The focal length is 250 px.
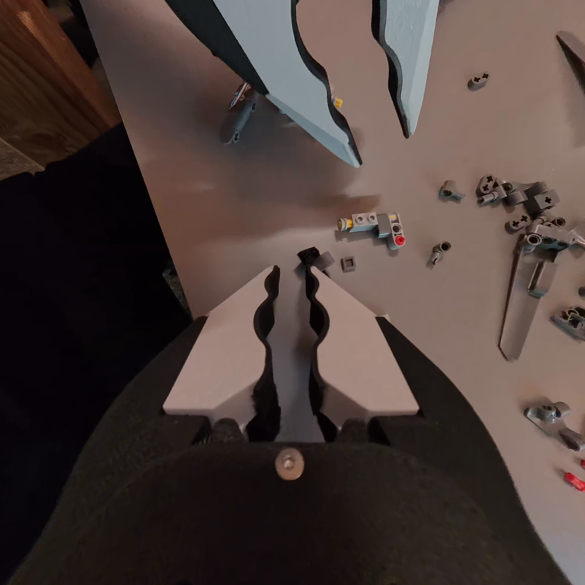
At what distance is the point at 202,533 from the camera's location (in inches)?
1.61

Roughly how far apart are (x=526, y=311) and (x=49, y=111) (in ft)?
2.371

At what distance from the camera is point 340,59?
180mm

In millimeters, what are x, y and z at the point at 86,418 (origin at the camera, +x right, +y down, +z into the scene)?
(-193, 118, 234)

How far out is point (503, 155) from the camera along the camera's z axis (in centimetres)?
17.7

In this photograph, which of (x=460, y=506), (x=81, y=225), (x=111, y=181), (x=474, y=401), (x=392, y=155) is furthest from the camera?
(x=111, y=181)

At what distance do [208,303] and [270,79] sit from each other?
4.53 inches

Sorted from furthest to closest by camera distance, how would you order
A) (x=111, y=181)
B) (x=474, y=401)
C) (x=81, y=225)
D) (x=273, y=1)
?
(x=111, y=181), (x=81, y=225), (x=474, y=401), (x=273, y=1)

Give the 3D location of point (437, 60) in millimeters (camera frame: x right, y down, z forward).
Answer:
(109, -174, 185)

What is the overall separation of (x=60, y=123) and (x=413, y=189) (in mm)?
642

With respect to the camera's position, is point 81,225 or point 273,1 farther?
point 81,225

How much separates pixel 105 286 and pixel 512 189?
40.4 cm

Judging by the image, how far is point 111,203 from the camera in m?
0.325

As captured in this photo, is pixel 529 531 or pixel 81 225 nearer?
pixel 529 531

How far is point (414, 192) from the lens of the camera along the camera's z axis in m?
0.169

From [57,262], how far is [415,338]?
0.370 metres

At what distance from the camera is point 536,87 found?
7.32 inches

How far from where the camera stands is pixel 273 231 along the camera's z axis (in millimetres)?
160

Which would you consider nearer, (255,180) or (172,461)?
(172,461)

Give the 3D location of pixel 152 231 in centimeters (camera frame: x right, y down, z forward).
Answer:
(-20.6, -9.0, 36.5)

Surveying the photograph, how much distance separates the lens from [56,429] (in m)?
0.205

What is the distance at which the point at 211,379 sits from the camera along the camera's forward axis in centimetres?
7.1

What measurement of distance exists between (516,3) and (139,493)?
368mm
